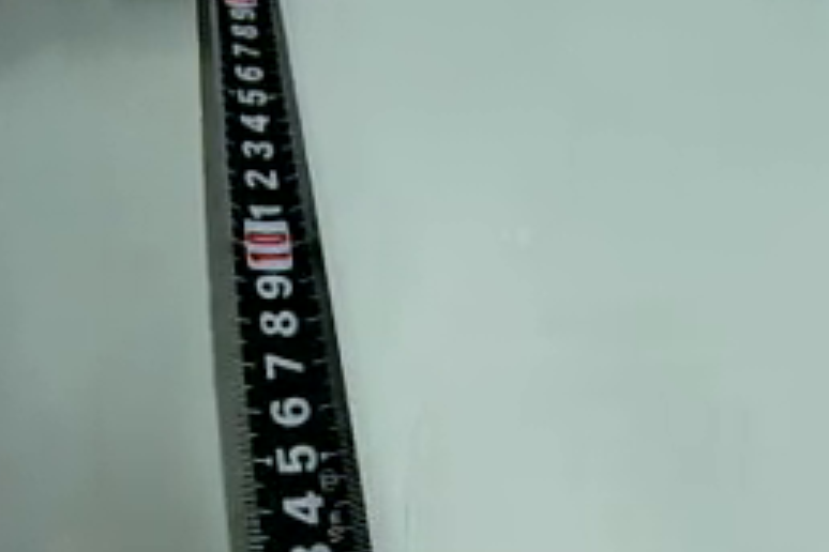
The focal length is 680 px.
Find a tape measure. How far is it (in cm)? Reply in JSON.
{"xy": [297, 483], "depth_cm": 12.8}
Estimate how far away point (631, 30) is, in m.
0.200
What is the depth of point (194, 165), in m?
0.175
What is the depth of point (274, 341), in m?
0.146
